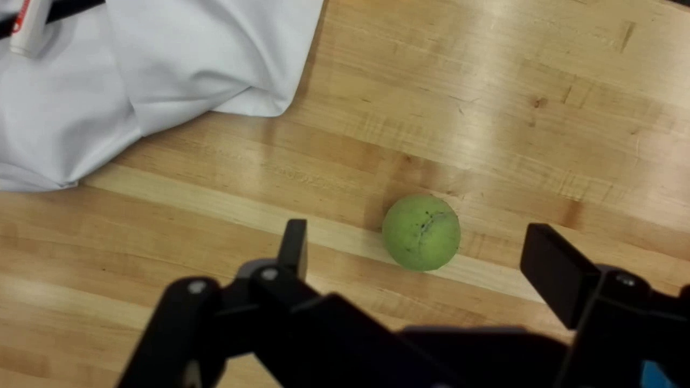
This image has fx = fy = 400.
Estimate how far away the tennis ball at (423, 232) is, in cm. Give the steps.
Real size: about 6.2 cm
Endpoints: (383, 232), (460, 232)
Apparent size = 460 - 383 = 77 px
Distance from the camera = focal length * real size / apparent size = 400 * 6.2 / 77 = 32.2 cm
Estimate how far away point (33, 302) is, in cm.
37.7
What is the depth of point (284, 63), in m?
0.308
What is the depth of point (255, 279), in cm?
10.9
